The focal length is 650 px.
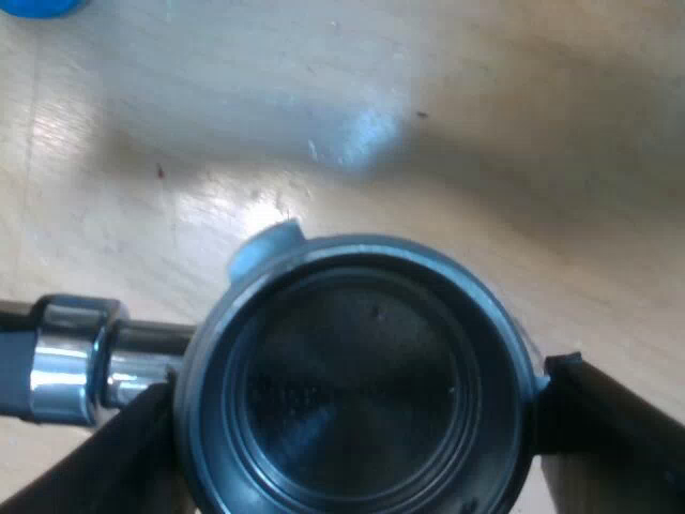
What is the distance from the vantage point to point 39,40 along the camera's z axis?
0.248 m

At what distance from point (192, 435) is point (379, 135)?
160mm

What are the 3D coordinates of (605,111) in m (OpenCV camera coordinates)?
(0.086, -0.054, 0.224)

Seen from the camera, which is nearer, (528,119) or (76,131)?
(528,119)

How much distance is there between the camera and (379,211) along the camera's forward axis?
0.247m

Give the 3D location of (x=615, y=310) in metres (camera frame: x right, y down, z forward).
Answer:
(0.097, 0.015, 0.243)

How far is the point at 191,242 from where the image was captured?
0.263 metres

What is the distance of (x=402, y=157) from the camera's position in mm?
240

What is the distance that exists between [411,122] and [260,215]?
0.068 m

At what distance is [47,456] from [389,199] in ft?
0.659

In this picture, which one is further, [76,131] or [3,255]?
[3,255]

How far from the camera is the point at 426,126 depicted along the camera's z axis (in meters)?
0.235

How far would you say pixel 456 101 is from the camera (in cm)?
23.1

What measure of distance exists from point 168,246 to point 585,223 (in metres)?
0.161

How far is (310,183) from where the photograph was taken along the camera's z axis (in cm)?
24.8

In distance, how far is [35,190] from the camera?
26.7 centimetres

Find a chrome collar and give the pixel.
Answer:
(70, 358)

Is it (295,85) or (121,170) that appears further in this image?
(121,170)
